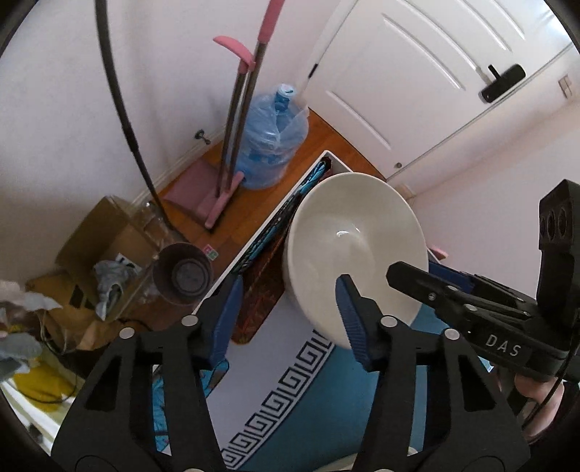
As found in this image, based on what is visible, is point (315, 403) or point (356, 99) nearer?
point (315, 403)

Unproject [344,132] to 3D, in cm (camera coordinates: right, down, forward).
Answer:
(33.3, -60.8, 122.8)

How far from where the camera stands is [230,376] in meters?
0.134

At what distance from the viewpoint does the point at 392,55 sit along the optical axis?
2.430 feet

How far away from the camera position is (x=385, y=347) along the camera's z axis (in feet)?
0.220

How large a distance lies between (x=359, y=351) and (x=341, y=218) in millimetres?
123

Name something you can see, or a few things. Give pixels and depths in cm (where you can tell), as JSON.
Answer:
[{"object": "deep white bowl", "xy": [363, 232], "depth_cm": 18.8}, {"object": "cardboard box", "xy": [105, 239]}, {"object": "brown pot", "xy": [183, 274]}]

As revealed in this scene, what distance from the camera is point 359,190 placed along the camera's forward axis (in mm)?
169

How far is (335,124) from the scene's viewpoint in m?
1.239

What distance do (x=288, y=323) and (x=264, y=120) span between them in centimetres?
74.6

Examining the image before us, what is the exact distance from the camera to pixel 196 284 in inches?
30.88

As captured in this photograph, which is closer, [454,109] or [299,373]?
[299,373]

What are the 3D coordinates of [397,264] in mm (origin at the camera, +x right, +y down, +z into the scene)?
(81, 24, 154)

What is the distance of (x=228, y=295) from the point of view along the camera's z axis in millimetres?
99

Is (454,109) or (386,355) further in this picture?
(454,109)

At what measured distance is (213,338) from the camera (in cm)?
7.4

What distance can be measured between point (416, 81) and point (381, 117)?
300 mm

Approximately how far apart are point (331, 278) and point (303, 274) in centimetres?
2.7
